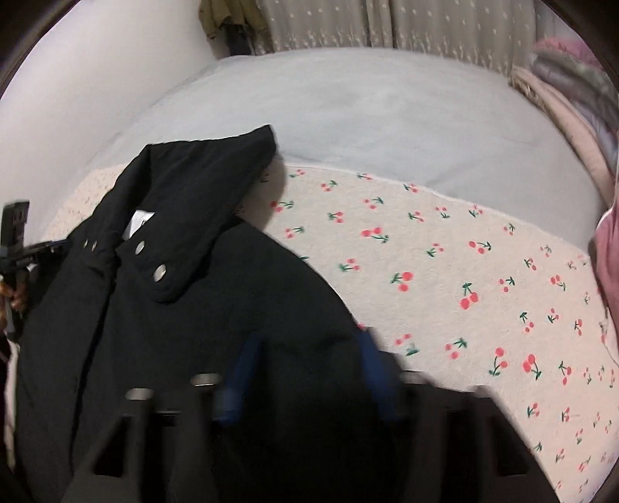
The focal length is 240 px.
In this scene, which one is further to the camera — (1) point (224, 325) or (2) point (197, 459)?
(1) point (224, 325)

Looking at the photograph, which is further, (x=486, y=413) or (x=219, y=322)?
(x=219, y=322)

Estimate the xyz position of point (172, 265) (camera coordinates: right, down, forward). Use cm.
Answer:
(-8.6, -0.3, 12.8)

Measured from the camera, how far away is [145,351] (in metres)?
0.114

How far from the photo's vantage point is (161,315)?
0.125 metres

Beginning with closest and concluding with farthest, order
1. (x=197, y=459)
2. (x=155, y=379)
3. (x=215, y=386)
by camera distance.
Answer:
(x=197, y=459) → (x=215, y=386) → (x=155, y=379)

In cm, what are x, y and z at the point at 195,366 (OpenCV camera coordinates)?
(-6.3, 5.2, 10.9)

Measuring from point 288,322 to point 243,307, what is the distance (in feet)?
0.090

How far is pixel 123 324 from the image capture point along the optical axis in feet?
0.408

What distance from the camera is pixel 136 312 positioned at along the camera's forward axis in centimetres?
12.7

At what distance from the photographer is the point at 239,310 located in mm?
122

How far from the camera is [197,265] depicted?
0.133 m

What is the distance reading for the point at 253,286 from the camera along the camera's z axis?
126 millimetres

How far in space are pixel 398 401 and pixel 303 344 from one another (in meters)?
0.054

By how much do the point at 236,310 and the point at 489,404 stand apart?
0.122m

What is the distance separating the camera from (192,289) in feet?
0.428

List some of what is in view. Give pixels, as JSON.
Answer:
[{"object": "pale grey bed cover", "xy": [368, 108]}, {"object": "cherry-print sheet", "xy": [464, 271]}, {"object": "hanging olive garment", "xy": [224, 19]}]

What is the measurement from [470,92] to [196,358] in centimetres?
36.7
